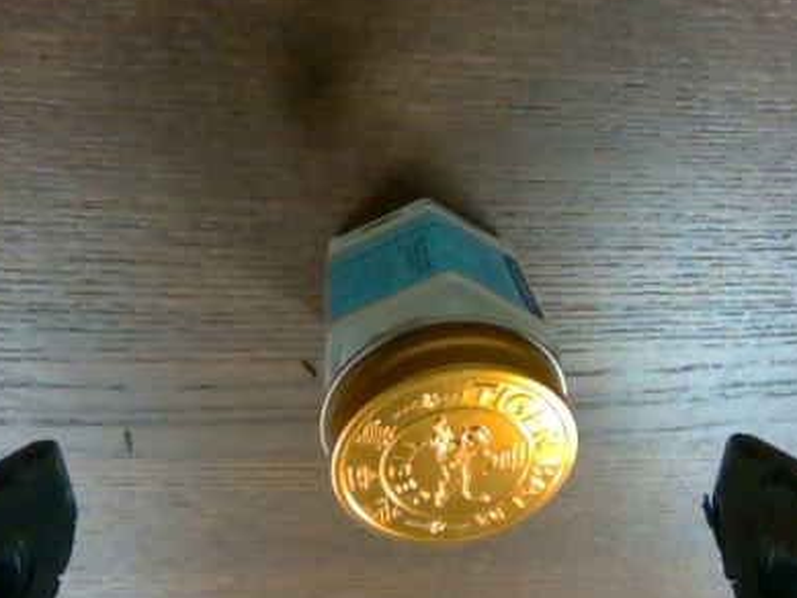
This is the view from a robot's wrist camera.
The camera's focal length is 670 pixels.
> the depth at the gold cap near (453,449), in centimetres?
9.8
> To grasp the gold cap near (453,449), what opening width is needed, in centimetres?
3.8
